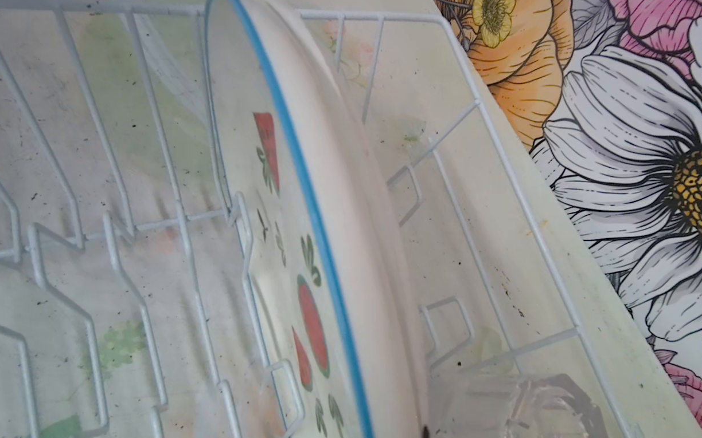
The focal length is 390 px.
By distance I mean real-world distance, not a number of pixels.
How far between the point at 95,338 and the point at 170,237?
0.219 feet

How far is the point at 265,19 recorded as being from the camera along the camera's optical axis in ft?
0.299

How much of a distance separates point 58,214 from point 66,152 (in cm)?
4.0

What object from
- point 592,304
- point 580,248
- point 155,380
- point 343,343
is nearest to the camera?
point 343,343

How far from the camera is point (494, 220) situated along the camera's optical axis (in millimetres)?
352

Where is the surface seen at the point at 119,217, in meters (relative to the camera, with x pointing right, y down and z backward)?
(-0.142, 0.000, -0.267)

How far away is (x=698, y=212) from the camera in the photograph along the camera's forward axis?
11.70 inches

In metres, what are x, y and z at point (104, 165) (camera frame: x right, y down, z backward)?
(-0.155, -0.031, -0.278)

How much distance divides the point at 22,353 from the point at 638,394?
1.500ft

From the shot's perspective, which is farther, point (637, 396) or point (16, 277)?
point (637, 396)

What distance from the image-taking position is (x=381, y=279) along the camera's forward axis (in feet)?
0.238

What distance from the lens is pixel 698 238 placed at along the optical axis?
0.992 feet

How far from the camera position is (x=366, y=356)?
0.226ft

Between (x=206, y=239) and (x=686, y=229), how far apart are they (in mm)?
399

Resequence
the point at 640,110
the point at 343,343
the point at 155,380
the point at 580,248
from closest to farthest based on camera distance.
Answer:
1. the point at 343,343
2. the point at 155,380
3. the point at 640,110
4. the point at 580,248

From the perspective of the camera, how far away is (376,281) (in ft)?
0.235

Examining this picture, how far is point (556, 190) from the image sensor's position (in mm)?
409

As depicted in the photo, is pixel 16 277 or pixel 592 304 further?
pixel 592 304

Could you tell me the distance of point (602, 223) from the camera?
37.4 cm

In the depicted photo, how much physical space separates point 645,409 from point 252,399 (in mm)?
350

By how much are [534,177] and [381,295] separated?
0.378m

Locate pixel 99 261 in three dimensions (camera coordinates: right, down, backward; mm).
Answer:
(-147, 25, -254)

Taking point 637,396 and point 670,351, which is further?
point 670,351
